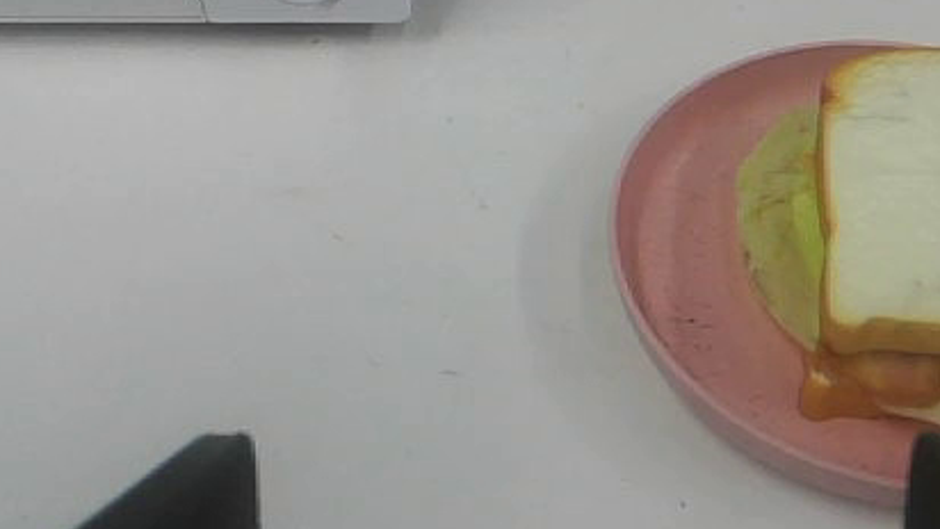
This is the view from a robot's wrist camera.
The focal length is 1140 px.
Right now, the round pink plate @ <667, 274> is 0.318 m from the gripper tips.
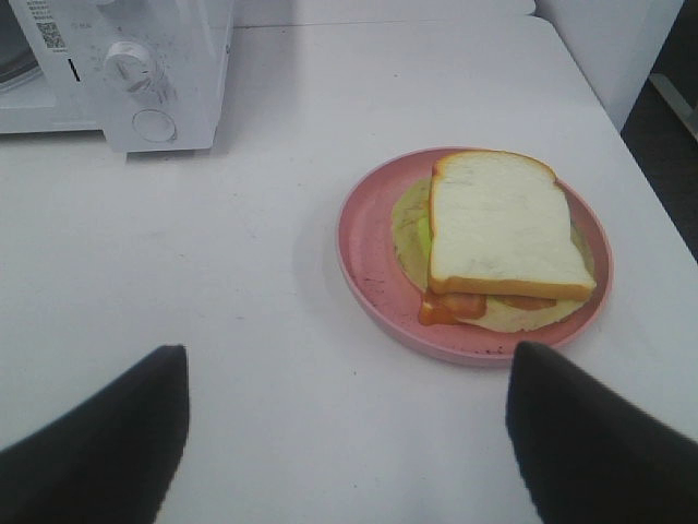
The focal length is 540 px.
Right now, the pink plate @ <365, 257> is 0.321 m from the gripper tips.
